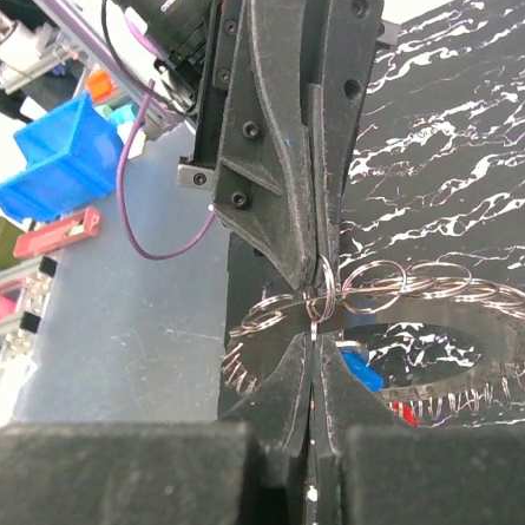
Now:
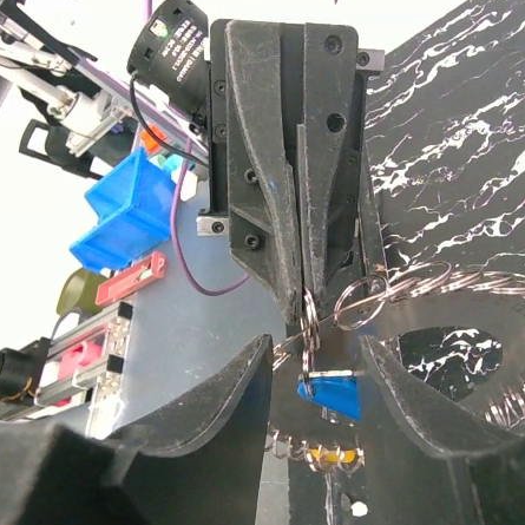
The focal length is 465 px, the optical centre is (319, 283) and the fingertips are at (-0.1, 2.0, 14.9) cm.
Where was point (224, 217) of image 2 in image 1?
[209, 169]
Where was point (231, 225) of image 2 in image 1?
[219, 179]
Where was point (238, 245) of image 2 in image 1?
[223, 202]
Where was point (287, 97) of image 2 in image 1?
[303, 53]
